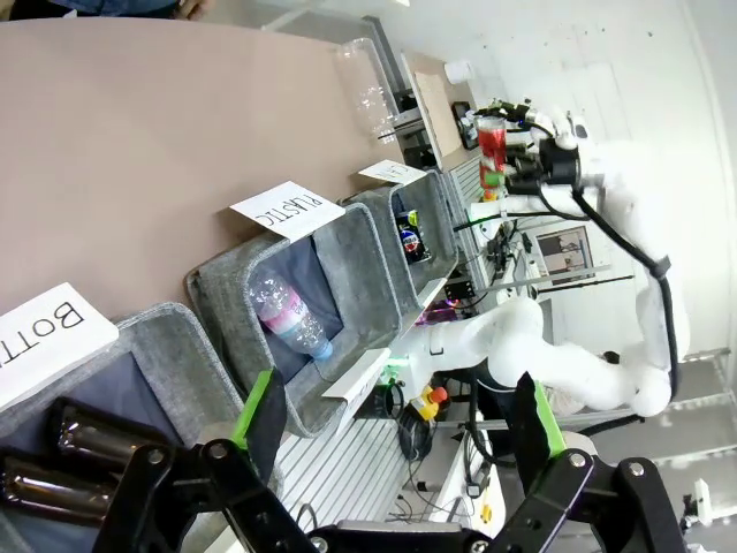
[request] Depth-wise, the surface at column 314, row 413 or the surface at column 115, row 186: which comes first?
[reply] the surface at column 115, row 186
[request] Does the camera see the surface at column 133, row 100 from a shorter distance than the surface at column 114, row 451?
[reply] no
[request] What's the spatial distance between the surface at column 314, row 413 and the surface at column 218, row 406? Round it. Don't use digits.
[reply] six inches
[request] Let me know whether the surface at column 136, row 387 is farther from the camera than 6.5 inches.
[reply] yes
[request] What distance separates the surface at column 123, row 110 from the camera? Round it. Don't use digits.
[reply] fifteen inches
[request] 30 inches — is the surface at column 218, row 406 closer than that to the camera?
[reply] yes
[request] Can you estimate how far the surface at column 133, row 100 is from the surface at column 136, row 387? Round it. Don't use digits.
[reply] twelve inches
